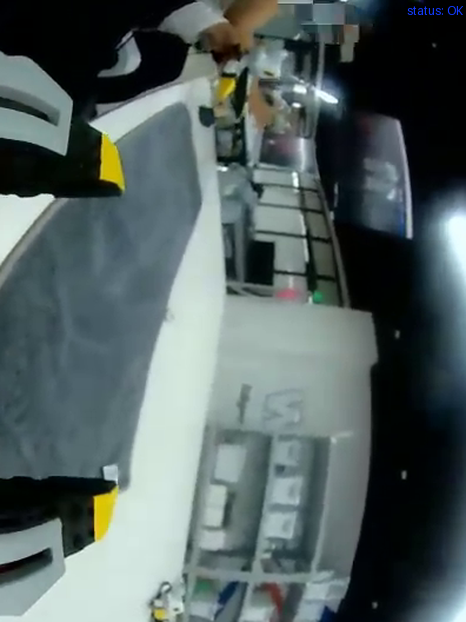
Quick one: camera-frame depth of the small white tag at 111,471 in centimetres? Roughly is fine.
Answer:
Approximately 27 centimeters.
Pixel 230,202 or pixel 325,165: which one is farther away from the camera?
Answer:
Pixel 230,202.
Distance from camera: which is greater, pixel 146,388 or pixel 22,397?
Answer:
Pixel 146,388.
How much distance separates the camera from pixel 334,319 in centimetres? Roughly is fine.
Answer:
Approximately 308 centimeters.
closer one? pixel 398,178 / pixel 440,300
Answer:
Pixel 398,178.
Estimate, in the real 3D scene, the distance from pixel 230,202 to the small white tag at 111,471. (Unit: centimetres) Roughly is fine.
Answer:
Approximately 261 centimeters.
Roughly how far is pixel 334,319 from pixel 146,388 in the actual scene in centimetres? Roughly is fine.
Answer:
Approximately 305 centimeters.
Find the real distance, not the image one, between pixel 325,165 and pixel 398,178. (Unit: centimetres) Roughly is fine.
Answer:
Approximately 31 centimeters.
